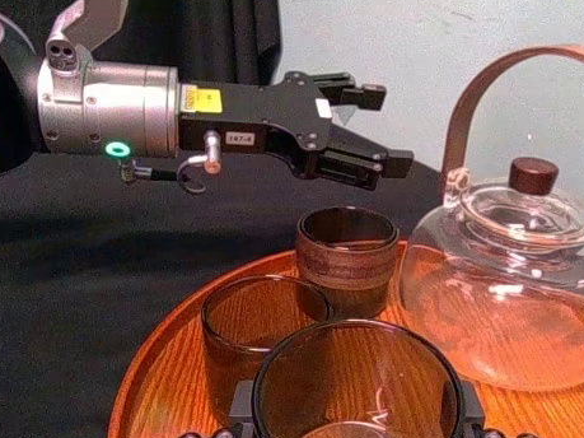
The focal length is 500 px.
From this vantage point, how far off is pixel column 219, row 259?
Approx. 43.9 centimetres
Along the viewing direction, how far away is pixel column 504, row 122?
Approx. 55.8 centimetres
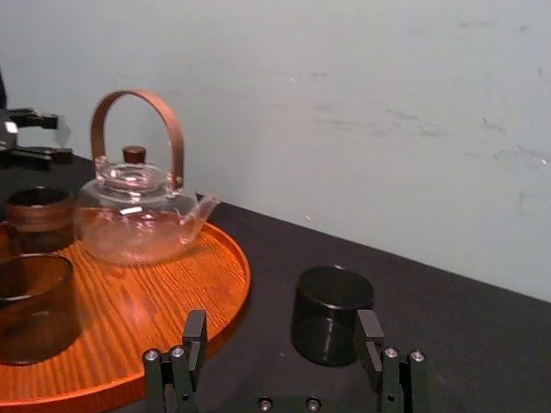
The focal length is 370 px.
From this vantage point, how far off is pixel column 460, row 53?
Approx. 42.0 centimetres
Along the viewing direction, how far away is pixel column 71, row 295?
Approx. 28.9 centimetres
